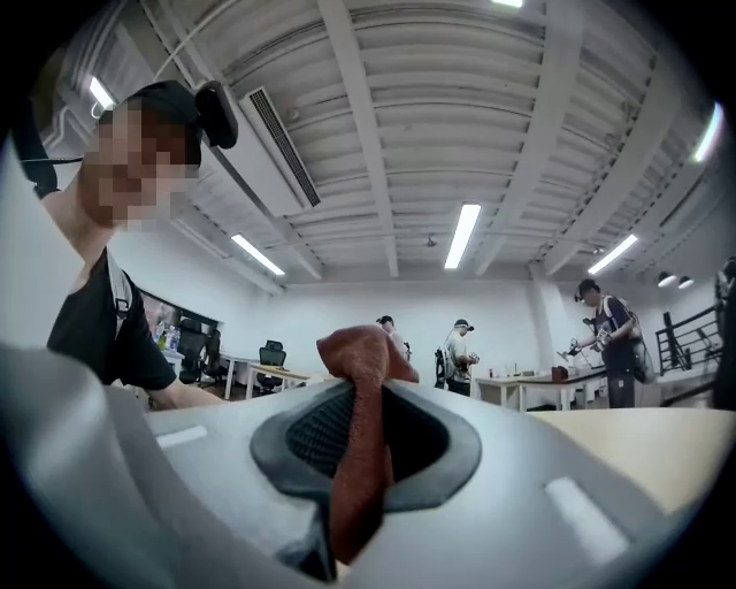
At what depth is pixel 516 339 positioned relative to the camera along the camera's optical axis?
2.653m

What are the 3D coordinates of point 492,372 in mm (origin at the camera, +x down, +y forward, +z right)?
(1320, 2456, 2103)

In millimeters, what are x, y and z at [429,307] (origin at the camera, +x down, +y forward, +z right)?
(251, 3301, 1176)

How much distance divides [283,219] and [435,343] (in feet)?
11.324

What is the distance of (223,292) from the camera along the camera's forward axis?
3350 mm

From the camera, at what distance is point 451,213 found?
2291 mm

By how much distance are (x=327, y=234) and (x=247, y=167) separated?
1710mm

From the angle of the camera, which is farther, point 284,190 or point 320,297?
point 320,297

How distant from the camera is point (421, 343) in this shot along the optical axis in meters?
3.071

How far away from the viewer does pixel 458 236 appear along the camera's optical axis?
1.915 meters

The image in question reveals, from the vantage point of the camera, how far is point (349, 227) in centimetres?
281.9

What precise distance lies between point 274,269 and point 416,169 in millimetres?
2901

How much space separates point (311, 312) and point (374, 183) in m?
2.978

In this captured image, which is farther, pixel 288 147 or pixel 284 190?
pixel 284 190

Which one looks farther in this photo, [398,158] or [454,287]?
[454,287]

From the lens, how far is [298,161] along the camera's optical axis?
1.486 meters

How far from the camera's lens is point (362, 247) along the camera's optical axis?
10.885ft
